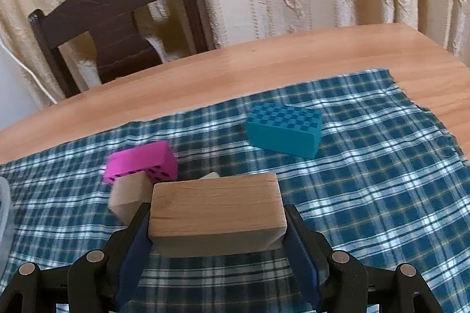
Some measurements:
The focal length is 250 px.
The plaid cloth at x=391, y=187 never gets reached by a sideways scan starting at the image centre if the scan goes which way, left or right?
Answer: Left.
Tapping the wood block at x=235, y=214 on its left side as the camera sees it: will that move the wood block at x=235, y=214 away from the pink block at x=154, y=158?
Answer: Yes.
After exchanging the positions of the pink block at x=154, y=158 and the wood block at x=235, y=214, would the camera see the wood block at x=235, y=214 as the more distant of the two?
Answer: Yes.
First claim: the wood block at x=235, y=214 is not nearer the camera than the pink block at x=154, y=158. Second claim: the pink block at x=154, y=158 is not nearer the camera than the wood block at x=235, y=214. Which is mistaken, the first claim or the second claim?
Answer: The first claim.
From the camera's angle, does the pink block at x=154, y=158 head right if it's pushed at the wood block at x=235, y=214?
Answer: Yes.
